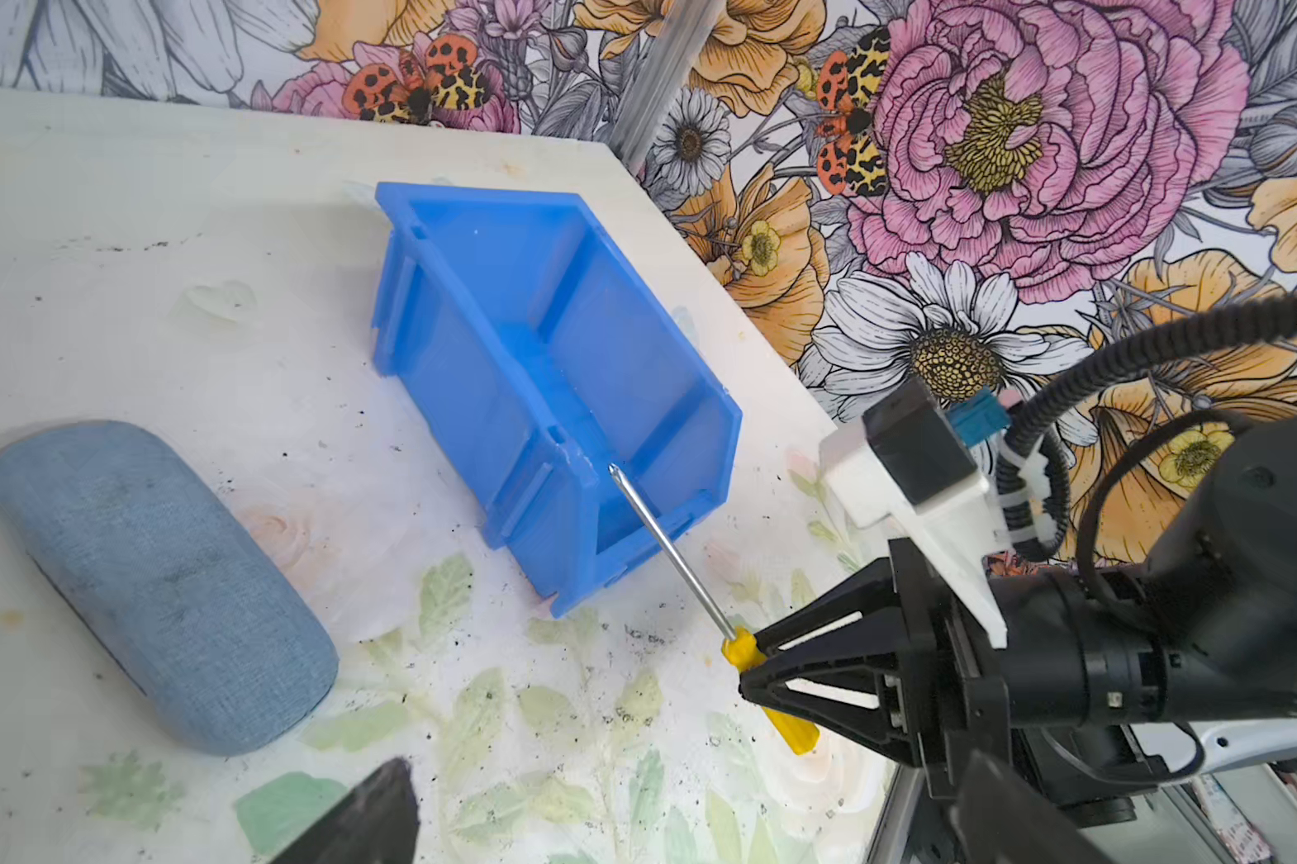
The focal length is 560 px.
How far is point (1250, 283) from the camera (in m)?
0.50
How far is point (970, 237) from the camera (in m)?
0.62
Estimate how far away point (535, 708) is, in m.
0.32
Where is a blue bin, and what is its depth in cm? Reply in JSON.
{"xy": [549, 369], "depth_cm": 47.4}
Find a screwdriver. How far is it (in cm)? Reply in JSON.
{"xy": [797, 731], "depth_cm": 26.3}
